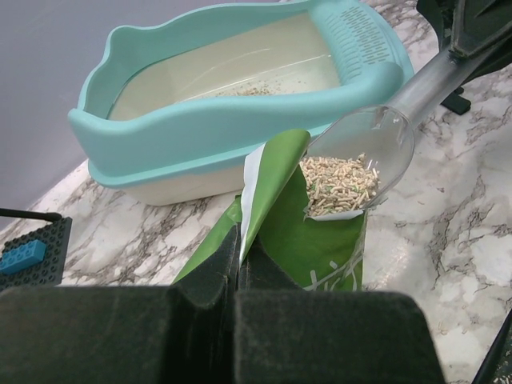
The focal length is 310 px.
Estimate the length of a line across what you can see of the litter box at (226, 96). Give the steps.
Physical span ≈ 42.8 cm
Opposite edges: (74, 131), (407, 56)
Span in pixels = √((407 − 74)² + (131 − 56)²) = 341 px
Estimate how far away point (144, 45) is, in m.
0.556
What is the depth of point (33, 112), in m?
0.564
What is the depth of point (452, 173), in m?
0.386
